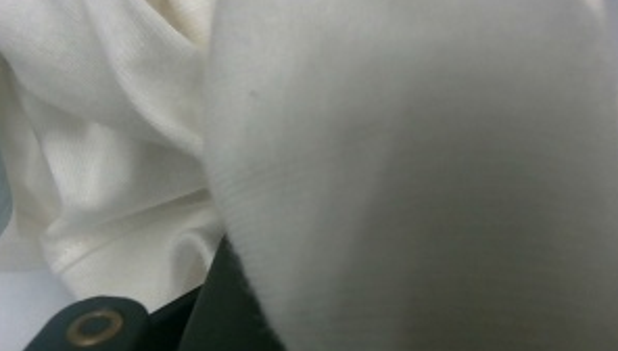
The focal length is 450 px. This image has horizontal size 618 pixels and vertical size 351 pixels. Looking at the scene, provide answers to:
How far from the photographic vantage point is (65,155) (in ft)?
0.323

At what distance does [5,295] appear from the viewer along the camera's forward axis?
14.3 centimetres

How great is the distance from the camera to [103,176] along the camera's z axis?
9.9 centimetres

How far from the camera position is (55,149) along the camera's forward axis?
0.322 feet

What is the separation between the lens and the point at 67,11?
8.3 cm

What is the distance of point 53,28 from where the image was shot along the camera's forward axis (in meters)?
0.083

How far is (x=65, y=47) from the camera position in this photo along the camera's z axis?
0.274 feet
